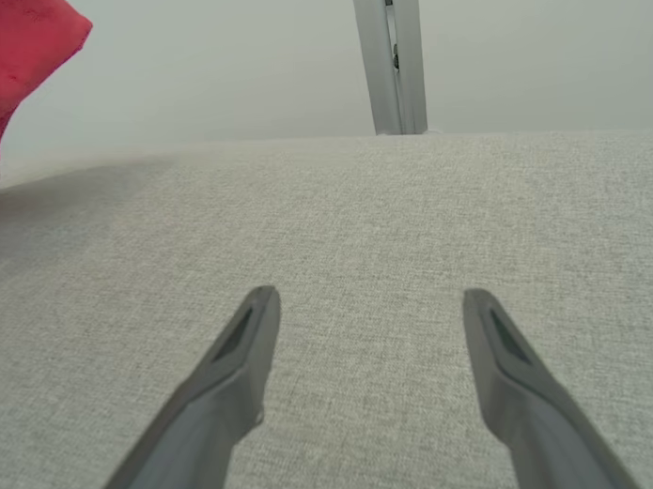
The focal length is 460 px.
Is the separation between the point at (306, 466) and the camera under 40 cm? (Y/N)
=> Y
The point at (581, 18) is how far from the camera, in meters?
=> 0.499 m
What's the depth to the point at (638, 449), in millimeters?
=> 125 mm
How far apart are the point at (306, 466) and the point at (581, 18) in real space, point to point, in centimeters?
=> 55.7 cm
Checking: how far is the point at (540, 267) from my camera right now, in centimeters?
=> 19.0 cm
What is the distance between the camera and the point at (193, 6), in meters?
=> 0.640 m
